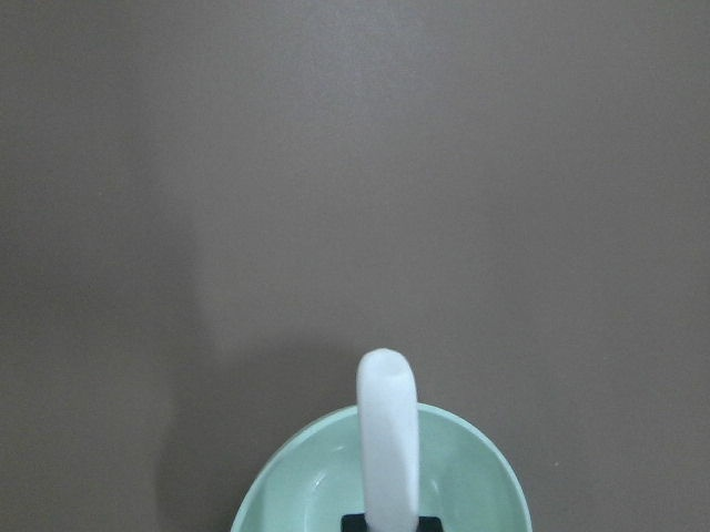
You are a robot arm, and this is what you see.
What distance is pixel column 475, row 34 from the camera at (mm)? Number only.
310
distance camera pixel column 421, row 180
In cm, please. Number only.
29.3
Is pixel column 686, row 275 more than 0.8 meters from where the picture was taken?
nope
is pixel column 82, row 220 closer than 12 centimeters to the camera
nope
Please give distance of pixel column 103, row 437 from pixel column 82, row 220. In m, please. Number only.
0.103
